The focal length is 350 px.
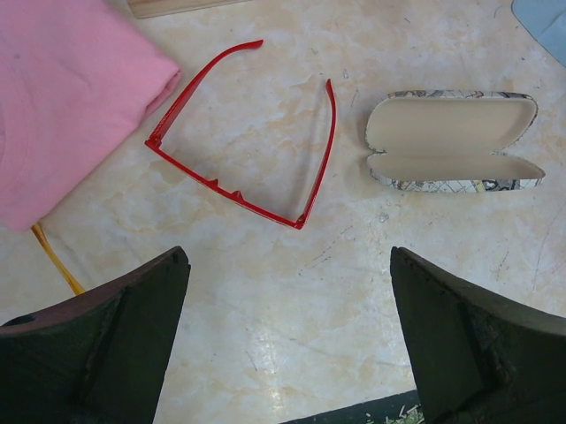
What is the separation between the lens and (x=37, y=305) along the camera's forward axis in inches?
11.41

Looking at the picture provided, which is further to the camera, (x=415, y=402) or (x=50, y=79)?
(x=415, y=402)

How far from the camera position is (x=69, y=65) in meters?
0.286

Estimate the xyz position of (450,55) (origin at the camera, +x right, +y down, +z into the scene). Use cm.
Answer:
(16.9, -16.3, 35.5)

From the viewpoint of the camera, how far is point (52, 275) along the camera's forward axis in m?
0.294

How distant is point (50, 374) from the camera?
65 millimetres

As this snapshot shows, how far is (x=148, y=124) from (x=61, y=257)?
138 mm

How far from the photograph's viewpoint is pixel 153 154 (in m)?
0.312

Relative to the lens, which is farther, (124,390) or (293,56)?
(293,56)

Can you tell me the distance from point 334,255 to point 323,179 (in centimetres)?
7.2

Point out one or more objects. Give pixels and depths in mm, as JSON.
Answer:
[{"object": "open case", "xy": [451, 132], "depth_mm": 337}, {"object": "pink garment", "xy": [62, 97], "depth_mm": 286}, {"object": "table", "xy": [265, 354], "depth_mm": 308}, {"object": "sunglasses", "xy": [233, 196], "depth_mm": 280}]

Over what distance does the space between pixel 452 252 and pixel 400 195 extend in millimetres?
76

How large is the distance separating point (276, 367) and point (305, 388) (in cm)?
3.3

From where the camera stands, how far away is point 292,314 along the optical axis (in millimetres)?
314

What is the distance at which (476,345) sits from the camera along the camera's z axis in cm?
8.1

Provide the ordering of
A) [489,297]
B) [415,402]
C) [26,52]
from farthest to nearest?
[415,402]
[26,52]
[489,297]

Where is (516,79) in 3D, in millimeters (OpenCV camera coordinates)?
(241, -140, 361)

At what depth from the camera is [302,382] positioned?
1.016 ft
